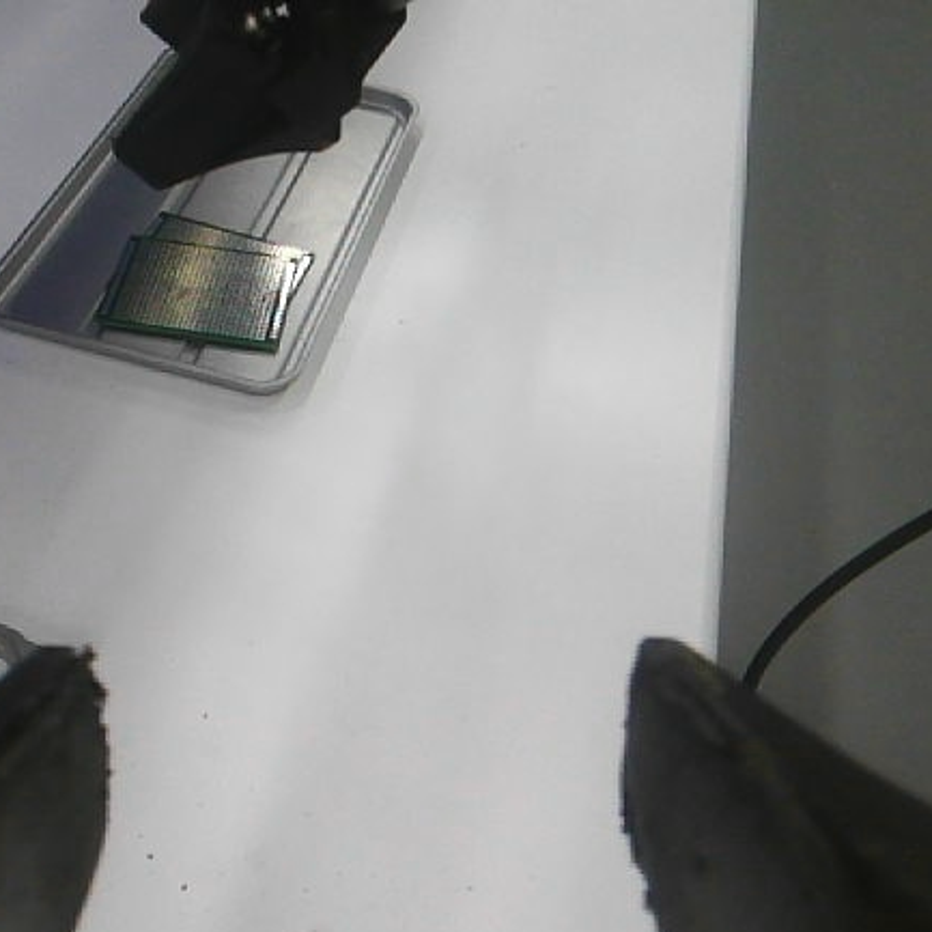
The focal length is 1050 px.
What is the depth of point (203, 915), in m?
0.314
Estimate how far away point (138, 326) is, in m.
0.466
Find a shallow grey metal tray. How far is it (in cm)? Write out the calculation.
Location: (319, 203)
Edge pixels: (68, 176), (367, 255)
Apparent span = √((367 − 68)² + (255 − 176)²) = 309 px
Real span ≈ 15.2 cm
Depth = focal length × real span ÷ apparent span = 1050 × 15.2 ÷ 309 = 51.7 cm
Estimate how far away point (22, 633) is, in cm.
36.9
